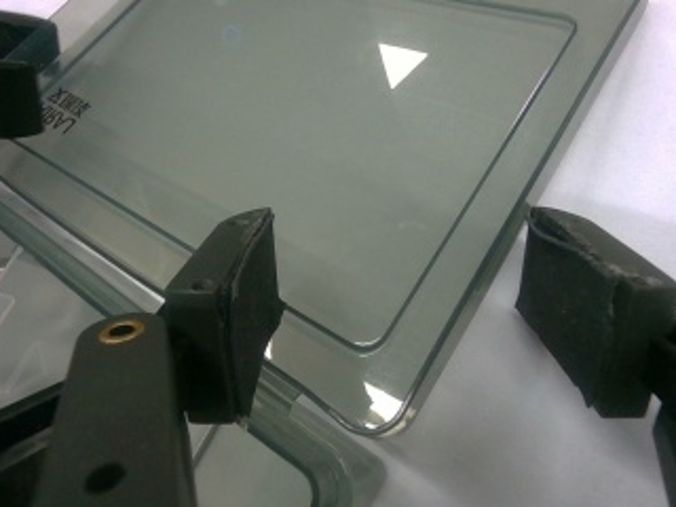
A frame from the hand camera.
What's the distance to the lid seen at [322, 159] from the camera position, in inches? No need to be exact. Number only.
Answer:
6
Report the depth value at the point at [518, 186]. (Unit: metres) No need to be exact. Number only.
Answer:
0.12
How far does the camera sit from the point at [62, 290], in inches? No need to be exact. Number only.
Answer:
5
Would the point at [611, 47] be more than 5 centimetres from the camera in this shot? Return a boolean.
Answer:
true
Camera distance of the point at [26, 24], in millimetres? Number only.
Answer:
191
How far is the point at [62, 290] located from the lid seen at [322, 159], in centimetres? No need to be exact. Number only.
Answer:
8
